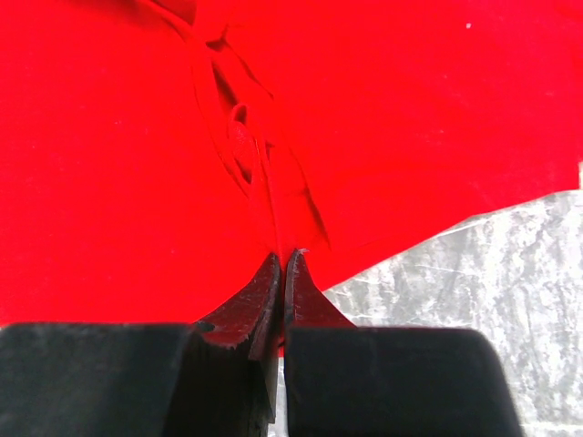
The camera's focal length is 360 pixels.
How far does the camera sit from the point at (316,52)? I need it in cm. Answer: That's 19 centimeters.
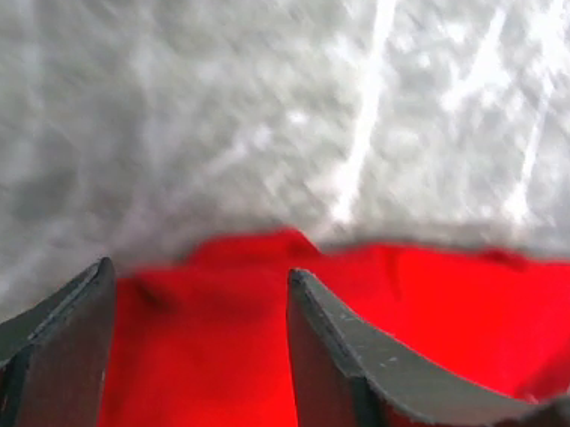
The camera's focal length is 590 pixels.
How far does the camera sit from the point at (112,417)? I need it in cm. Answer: That's 19 centimeters.
